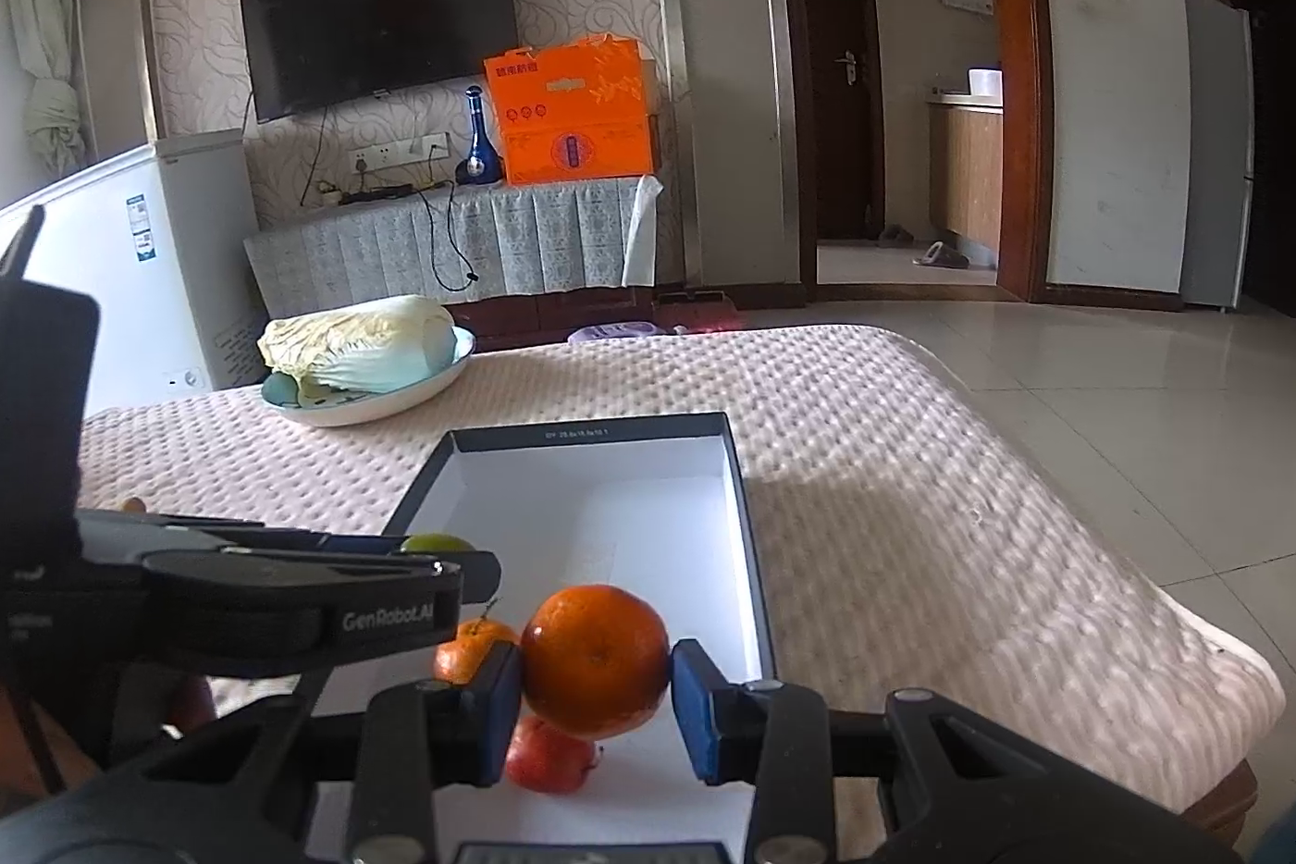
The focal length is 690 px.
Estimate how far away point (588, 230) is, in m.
1.735
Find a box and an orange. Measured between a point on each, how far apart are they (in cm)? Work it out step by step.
Box: at (639, 501), depth ~ 39.4 cm
Orange: at (593, 648), depth ~ 13.6 cm
Gap across the image ~ 3.7 cm
Depth gap = 39.4 - 13.6 = 25.8 cm
Total distance = sqrt(gap across the image**2 + depth gap**2) = sqrt(3.7**2 + 25.8**2) = 26.1 cm
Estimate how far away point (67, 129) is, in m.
1.750
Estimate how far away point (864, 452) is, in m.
0.422
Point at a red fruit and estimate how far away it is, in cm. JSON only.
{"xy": [547, 760], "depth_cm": 21.6}
